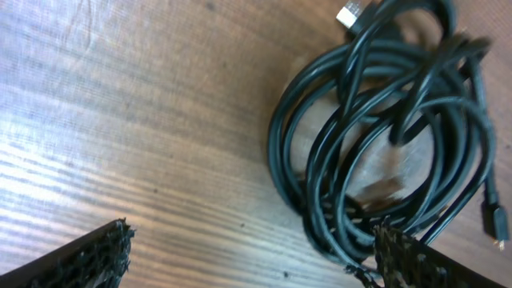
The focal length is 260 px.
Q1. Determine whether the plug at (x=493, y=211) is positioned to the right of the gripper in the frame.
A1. Yes

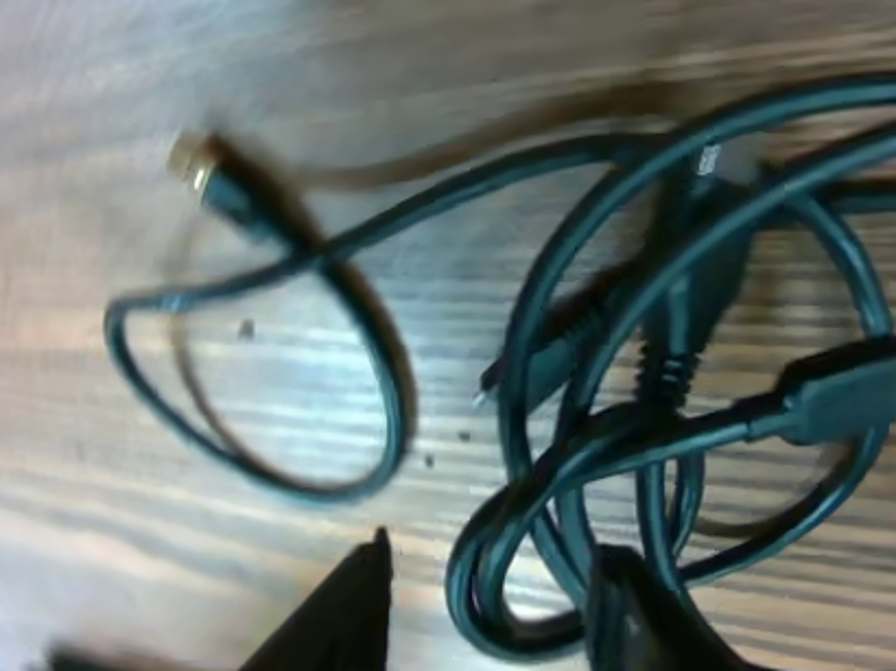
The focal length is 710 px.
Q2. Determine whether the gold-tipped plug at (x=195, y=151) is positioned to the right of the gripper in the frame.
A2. No

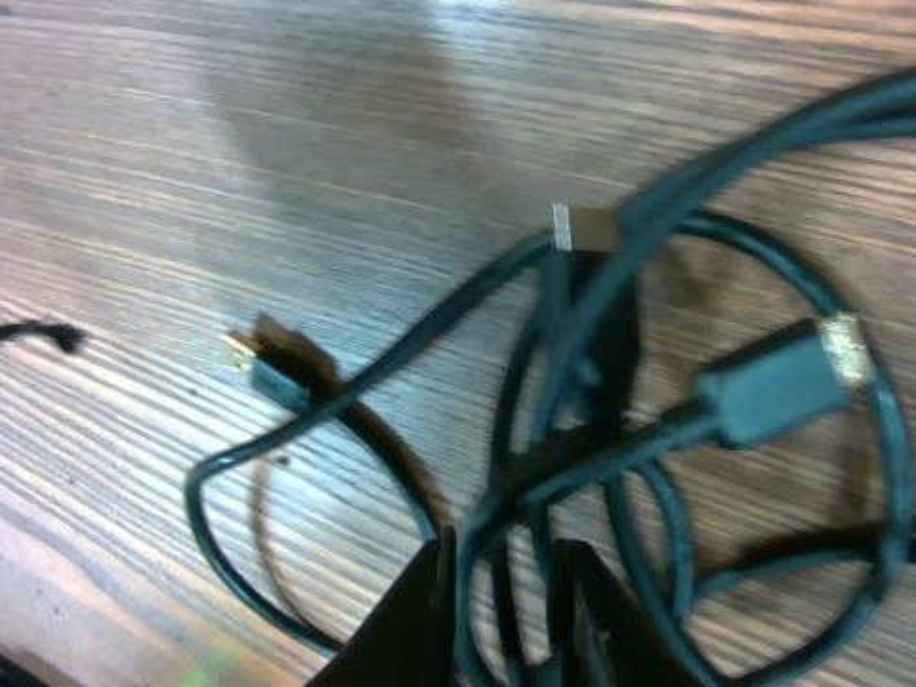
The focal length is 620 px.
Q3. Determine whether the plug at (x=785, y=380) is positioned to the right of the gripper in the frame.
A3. Yes

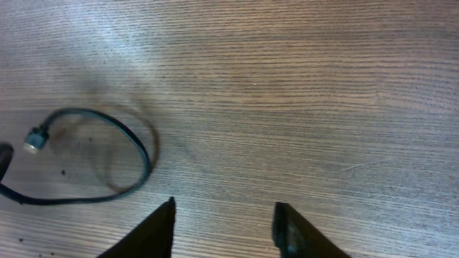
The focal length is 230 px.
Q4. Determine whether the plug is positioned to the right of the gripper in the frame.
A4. No

